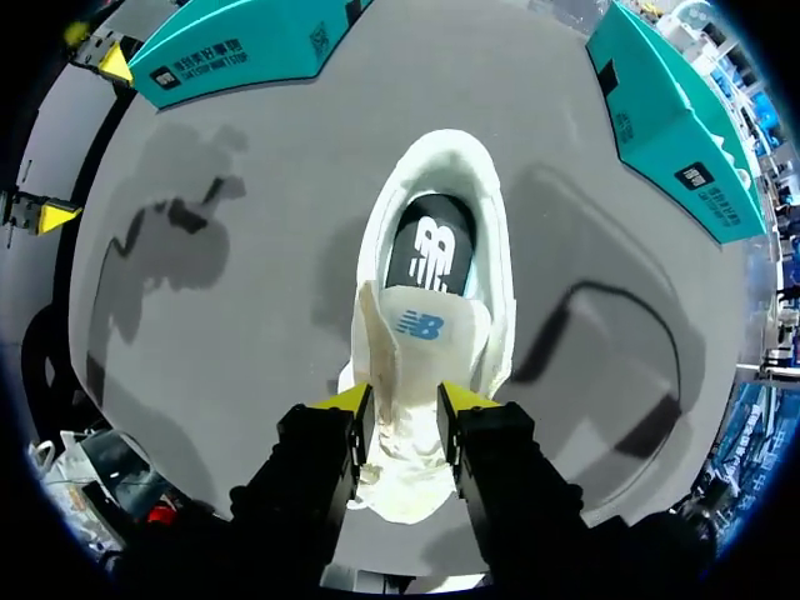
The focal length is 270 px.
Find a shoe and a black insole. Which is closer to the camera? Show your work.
Shoe: at (434, 309), depth ≈ 13.1 cm
Black insole: at (434, 238), depth ≈ 18.4 cm
Comparison: 13.1 < 18.4
Closer to the camera: shoe
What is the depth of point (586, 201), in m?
0.225
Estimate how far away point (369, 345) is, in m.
0.133
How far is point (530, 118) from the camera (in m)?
0.230
